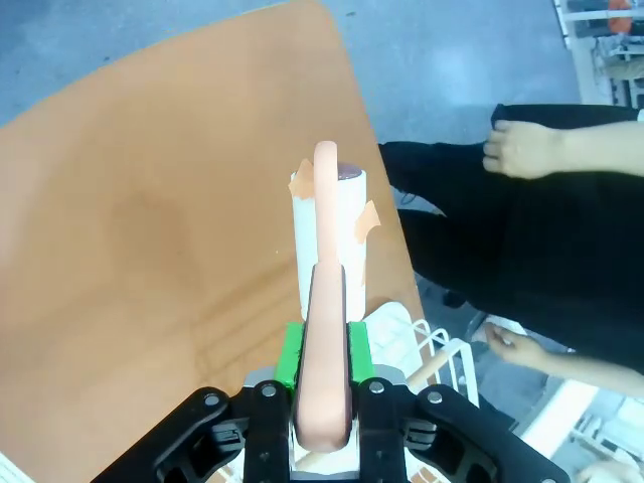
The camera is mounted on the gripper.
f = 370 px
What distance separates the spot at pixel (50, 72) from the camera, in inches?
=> 32.3 inches.
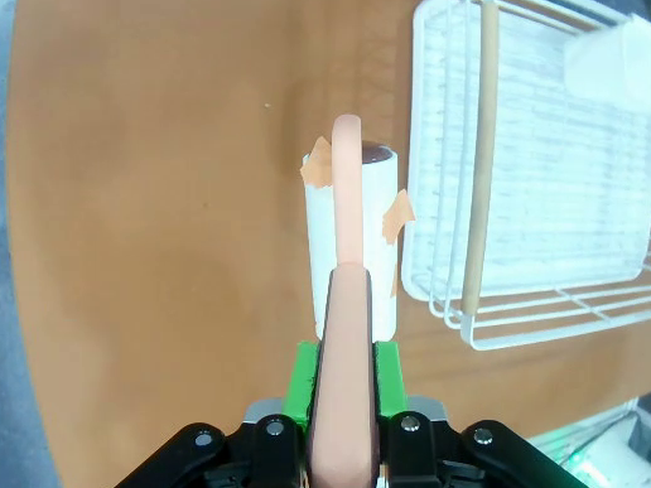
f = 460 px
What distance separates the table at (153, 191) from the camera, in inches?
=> 15.2 inches.
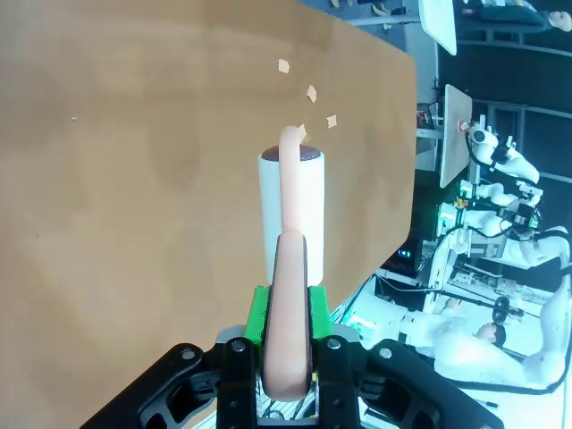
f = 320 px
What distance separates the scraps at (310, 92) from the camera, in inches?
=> 19.0 inches.
